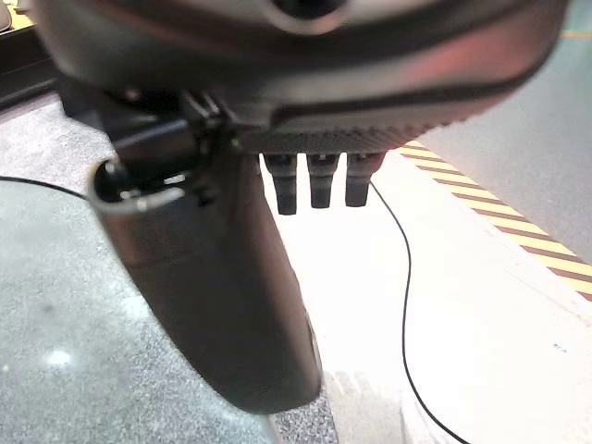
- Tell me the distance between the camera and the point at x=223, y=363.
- Approximately 7.7 centimetres.
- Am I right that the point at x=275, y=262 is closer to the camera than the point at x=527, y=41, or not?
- No.
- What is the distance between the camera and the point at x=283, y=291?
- Approximately 7.7 centimetres.
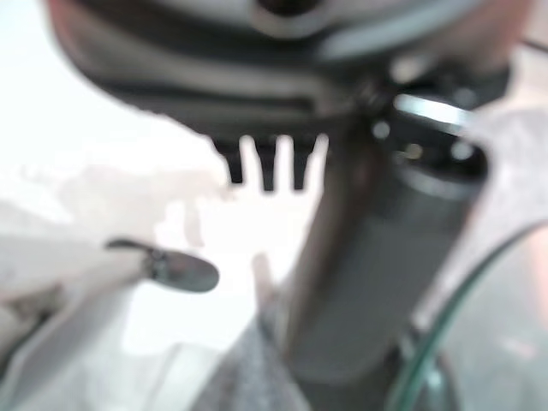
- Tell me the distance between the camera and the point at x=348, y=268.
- Approximately 6.1 centimetres.
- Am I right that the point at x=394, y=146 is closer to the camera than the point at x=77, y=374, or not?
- Yes.
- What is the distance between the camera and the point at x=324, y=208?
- Approximately 6.7 centimetres.
